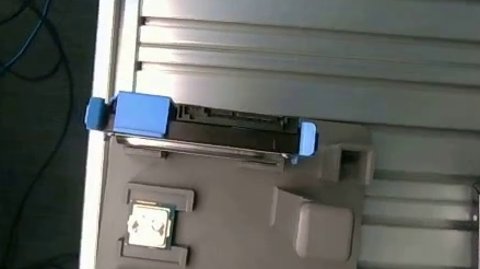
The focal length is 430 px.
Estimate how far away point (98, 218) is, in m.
0.368
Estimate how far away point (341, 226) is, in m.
0.227
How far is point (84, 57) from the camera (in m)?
1.204
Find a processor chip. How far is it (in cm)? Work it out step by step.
Pixel: (150, 223)
Edge pixels: (127, 222), (171, 228)
Size in pixels = sqrt((171 - 127)**2 + (228 - 222)**2) = 44 px
Actual size ~ 3.6 cm
Distance = focal length * actual size / size in pixels = 430 * 3.6 / 44 = 35.2 cm
